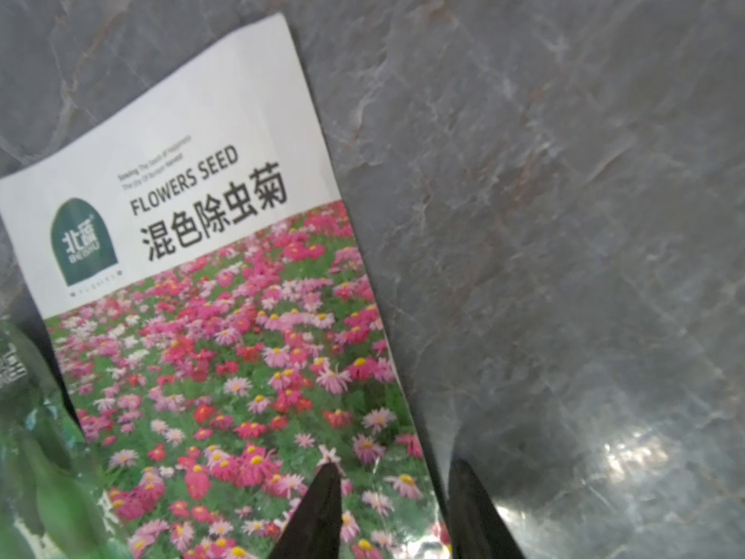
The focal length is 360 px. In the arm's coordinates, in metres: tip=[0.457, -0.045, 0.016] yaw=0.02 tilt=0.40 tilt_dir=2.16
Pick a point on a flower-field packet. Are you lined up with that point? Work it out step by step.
Flower-field packet: at (181, 232)
Where the gripper would land: (401, 468)
Gap right in the image ≈ -0.067 m
Gap up in the image ≈ 0.060 m
Image right, in the arm's axes = (cos(yaw), sin(yaw)) = (cos(0.02), sin(0.02)) = (1.000, 0.020)
Image up, in the arm's axes = (-sin(yaw), cos(yaw)) = (-0.020, 1.000)
Move = gap right * image right + gap up * image up = -0.067 * (1.000, 0.020) + 0.060 * (-0.020, 1.000) = (-0.068, 0.059) m
New position = tip + move = (0.457, -0.045) + (-0.068, 0.059) = (0.389, 0.014) m
Length of the move = sqrt((-0.068)^2 + 0.059^2) = 0.090 m
Lined up (within 0.02 m)? 0.090 >= 0.02, so no
